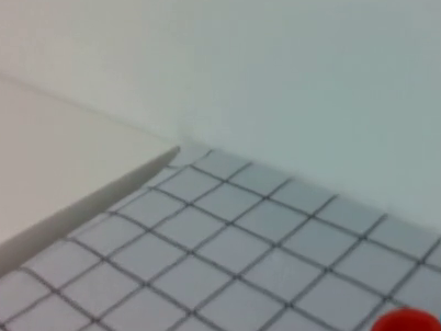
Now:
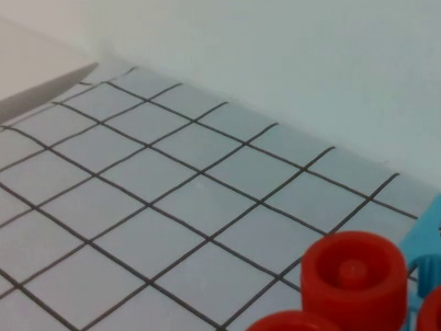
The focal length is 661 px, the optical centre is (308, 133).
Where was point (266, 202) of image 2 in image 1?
[332, 269]
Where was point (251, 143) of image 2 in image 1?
[317, 215]
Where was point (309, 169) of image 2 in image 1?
[367, 237]
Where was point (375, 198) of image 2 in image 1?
[425, 262]
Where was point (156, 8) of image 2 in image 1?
[228, 102]
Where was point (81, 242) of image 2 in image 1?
[186, 314]
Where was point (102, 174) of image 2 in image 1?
[196, 251]
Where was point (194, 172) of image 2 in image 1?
[271, 245]
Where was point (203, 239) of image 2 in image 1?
[283, 306]
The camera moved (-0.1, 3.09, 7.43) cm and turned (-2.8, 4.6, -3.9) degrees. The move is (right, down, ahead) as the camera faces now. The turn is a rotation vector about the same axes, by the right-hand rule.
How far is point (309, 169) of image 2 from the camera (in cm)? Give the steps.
In image 1: (367, 237)
Lens distortion: small
Corrected for the turn = (367, 237) rotated by (2.8, -4.6, 3.9) degrees = (308, 206)
Disparity in y = 206 - 169 = 37 px
Pixels from centre = 206 - 133 = 73 px
Depth = (focal length * move down - pixels from centre * move ahead) / disparity = (661 * 3.09 - 73 * 7.43) / 37 = (2042.49 - 542.39) / 37 = 1500.1 / 37 = 40.5 cm
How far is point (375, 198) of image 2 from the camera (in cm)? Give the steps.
In image 1: (425, 262)
Lens distortion: small
Corrected for the turn = (425, 262) rotated by (2.8, -4.6, 3.9) degrees = (362, 233)
Disparity in y = 233 - 198 = 35 px
Pixels from centre = 233 - 133 = 100 px
Depth = (focal length * move down - pixels from centre * move ahead) / disparity = (661 * 3.09 - 100 * 7.43) / 35 = (2042.49 - 743) / 35 = 1299.49 / 35 = 37.1 cm
